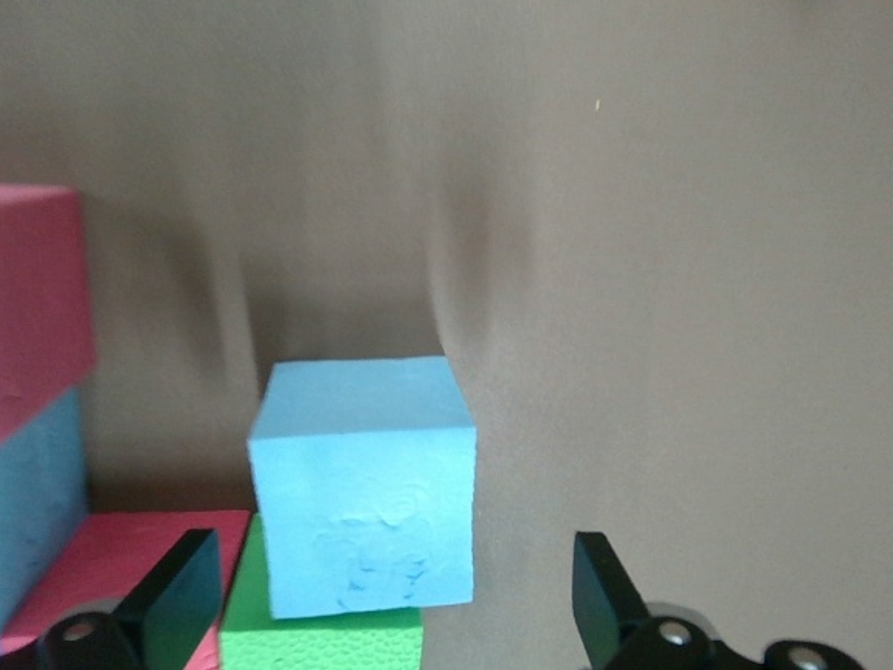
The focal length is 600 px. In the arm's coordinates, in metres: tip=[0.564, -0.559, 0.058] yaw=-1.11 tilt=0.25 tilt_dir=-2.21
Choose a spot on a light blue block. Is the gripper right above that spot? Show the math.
Light blue block: pixel (362, 444)
Where the gripper would land: (396, 565)
Gap right in the image ≈ -0.007 m
Gap up in the image ≈ 0.038 m
Image right, in the arm's axes = (cos(yaw), sin(yaw)) = (cos(-1.11), sin(-1.11)) = (0.445, -0.896)
Image up, in the arm's axes = (-sin(yaw), cos(yaw)) = (0.896, 0.445)
Move = gap right * image right + gap up * image up = -0.007 * (0.445, -0.896) + 0.038 * (0.896, 0.445) = (0.031, 0.023) m
New position = tip + move = (0.564, -0.559) + (0.031, 0.023) = (0.595, -0.536) m
Distance to move = sqrt(0.031^2 + 0.023^2) = 0.039 m
Lined up (within 0.02 m)? 0.039 >= 0.02, so no
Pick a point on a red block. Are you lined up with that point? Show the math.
Red block: pixel (14, 346)
Where the gripper would land: (396, 565)
Gap right in the image ≈ -0.098 m
Gap up in the image ≈ 0.061 m
Image right, in the arm's axes = (cos(yaw), sin(yaw)) = (cos(-1.11), sin(-1.11)) = (0.445, -0.896)
Image up, in the arm's axes = (-sin(yaw), cos(yaw)) = (0.896, 0.445)
Move = gap right * image right + gap up * image up = -0.098 * (0.445, -0.896) + 0.061 * (0.896, 0.445) = (0.011, 0.115) m
New position = tip + move = (0.564, -0.559) + (0.011, 0.115) = (0.575, -0.444) m
Distance to move = sqrt(0.011^2 + 0.115^2) = 0.116 m
Lined up (within 0.02 m)? 0.116 >= 0.02, so no
